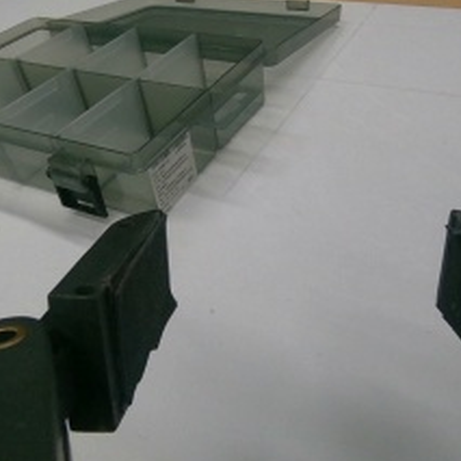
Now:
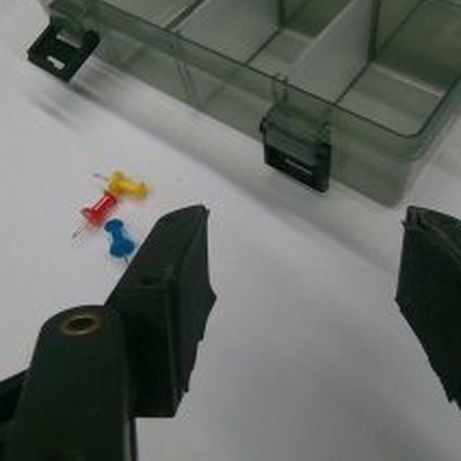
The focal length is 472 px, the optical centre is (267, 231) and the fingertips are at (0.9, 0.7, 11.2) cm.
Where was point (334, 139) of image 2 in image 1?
[99, 173]
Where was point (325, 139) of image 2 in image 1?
[90, 172]
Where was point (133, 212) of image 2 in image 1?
out of view
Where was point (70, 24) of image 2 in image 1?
out of view
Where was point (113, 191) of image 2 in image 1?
out of view
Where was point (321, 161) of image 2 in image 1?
[90, 189]
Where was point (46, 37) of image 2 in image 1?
out of view
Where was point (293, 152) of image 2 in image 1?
[72, 187]
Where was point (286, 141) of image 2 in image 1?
[67, 180]
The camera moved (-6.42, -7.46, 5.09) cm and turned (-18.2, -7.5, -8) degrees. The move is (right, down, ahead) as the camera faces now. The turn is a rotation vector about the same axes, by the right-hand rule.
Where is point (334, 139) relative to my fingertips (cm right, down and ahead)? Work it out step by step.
Match in image 1: (99, 173)
Lens distortion: small
Corrected for the turn = (99, 173) rotated by (18.2, 7.5, 8) degrees = (174, -6)
Shift in x = 174 - 334 = -160 px
Pixels from centre = 174 - 267 = -93 px
Depth = (focal length · move right - pixels from centre · move ahead) / shift = (472 · (-6.42) - (-93) · 5.09) / (-160) = (-3030.24 - (-473.37)) / (-160) = -2556.87 / (-160) = 16.0 cm
Right of the camera = (x - centre x) · depth / focal length = (334 - 267) · 16.0 / 472 = 2.3 cm
Down from the camera = (y - centre y) · depth / focal length = (139 - 231) · 16.0 / 472 = -3.1 cm
From the fingertips = (right, down, depth) - fingertips = (2.3, -3.1, 16.0) - (0.9, 0.7, 11.2) = (1.4, -3.8, 4.8) cm
If I closed now, would that point be between the fingertips? no
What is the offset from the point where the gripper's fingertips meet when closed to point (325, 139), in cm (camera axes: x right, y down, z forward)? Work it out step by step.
Match in image 1: (90, 172)
Lens distortion: small
Corrected for the turn = (90, 172) rotated by (18.2, 7.5, 8) degrees = (165, -9)
Shift in x = 165 - 325 = -160 px
Pixels from centre = 165 - 267 = -102 px
Depth = (focal length · move right - pixels from centre · move ahead) / shift = (472 · (-6.42) - (-102) · 5.09) / (-160) = (-3030.24 - (-519.18)) / (-160) = -2511.06 / (-160) = 15.7 cm
Right of the camera = (x - centre x) · depth / focal length = (325 - 267) · 15.7 / 472 = 1.9 cm
Down from the camera = (y - centre y) · depth / focal length = (139 - 231) · 15.7 / 472 = -3.1 cm
From the fingertips = (right, down, depth) - fingertips = (1.9, -3.1, 15.7) - (0.9, 0.7, 11.2) = (1.0, -3.8, 4.5) cm
If I closed now, would that point be between the fingertips? no
